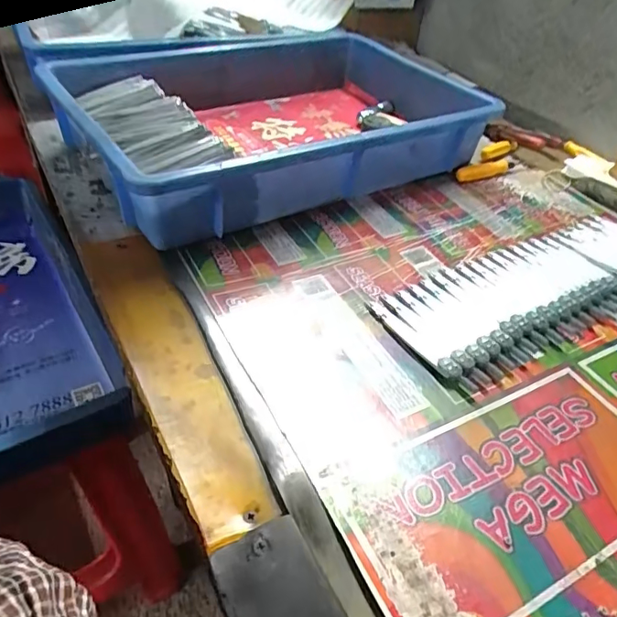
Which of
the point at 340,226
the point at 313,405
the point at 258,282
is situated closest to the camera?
the point at 313,405

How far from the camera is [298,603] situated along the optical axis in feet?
0.807

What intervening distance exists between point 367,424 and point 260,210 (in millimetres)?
231

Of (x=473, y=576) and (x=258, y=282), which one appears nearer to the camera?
(x=473, y=576)

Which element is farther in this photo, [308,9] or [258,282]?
[308,9]

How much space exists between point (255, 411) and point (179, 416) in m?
0.047

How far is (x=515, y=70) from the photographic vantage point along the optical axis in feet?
2.334

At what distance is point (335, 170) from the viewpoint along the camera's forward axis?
47.4cm

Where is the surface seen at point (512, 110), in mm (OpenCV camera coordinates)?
(293, -285, 739)

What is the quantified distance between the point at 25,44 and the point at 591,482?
756mm

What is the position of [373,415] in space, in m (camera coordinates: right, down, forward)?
(0.043, 0.071, 0.341)

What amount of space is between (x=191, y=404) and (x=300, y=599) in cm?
13.6

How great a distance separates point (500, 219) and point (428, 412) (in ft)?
0.907

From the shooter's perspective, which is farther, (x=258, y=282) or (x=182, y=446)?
(x=258, y=282)

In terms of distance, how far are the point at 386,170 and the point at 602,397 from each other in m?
0.281

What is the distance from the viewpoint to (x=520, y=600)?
10.44 inches

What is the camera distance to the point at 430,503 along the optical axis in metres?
0.299

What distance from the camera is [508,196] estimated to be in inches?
22.52

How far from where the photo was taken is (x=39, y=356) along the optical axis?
0.547 m

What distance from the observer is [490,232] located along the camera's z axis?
1.699 feet

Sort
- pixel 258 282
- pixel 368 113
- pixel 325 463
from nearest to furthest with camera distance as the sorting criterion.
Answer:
pixel 325 463
pixel 258 282
pixel 368 113

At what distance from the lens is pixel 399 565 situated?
26.9cm

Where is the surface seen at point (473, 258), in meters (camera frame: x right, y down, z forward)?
(0.155, -0.047, 0.481)
